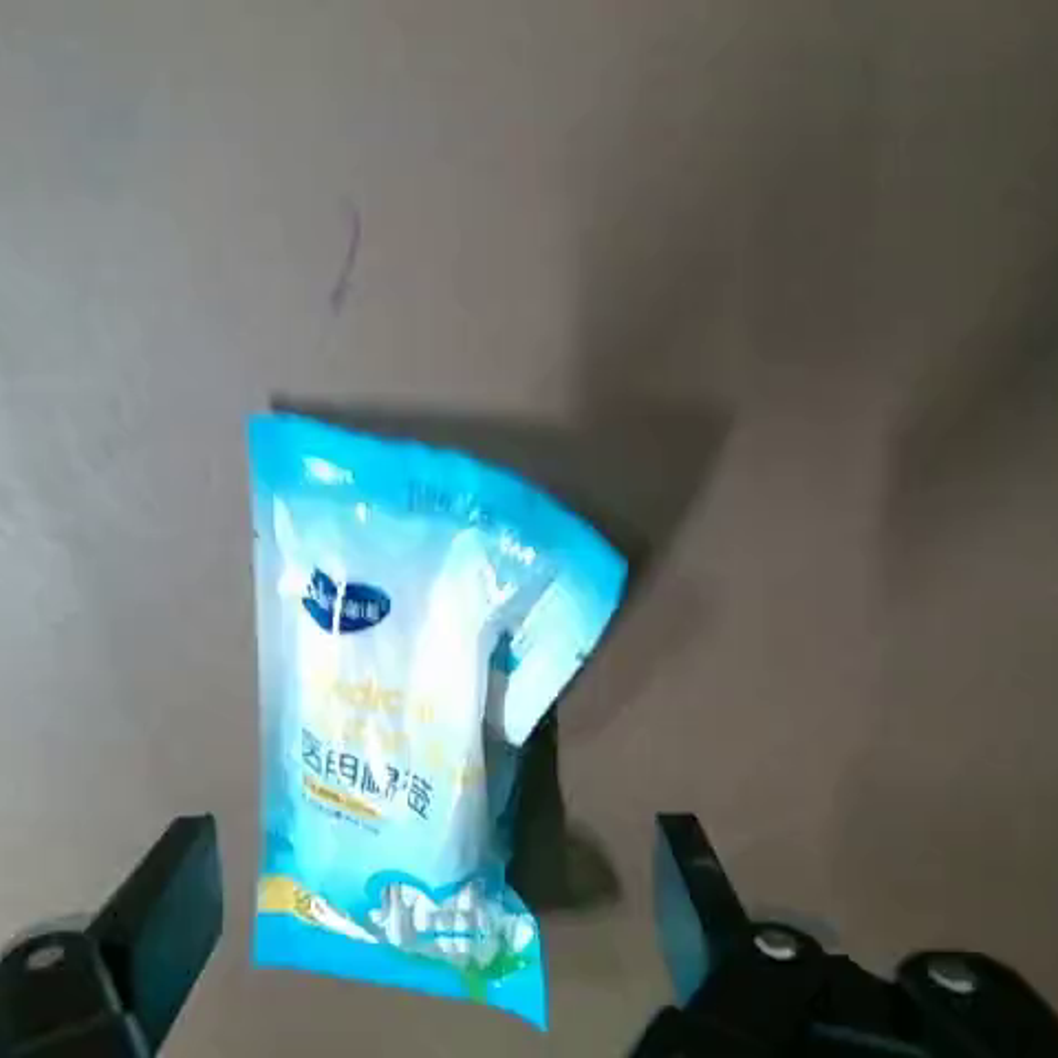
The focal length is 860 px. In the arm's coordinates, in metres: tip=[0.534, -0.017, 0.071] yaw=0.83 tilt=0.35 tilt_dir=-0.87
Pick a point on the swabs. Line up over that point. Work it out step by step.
Swabs: pixel (413, 706)
Going straight down, the gripper lands at: (464, 666)
Gap right in the picture ≈ -0.013 m
Gap up in the picture ≈ -0.014 m
Picture right, in the arm's axes = (cos(yaw), sin(yaw)) = (cos(0.83), sin(0.83)) = (0.675, 0.738)
Picture up, in the arm's axes = (-sin(yaw), cos(yaw)) = (-0.738, 0.675)
Move = gap right × picture right + gap up × picture up = -0.013 × (0.675, 0.738) + (-0.014) × (-0.738, 0.675) = (0.002, -0.019) m
New position = tip + move = (0.534, -0.017) + (0.002, -0.019) = (0.536, -0.036) m
Distance to move = √(0.002² + (-0.019)²) = 0.019 m
Lined up already (within 0.02 m)? 0.019 < 0.02, so yes
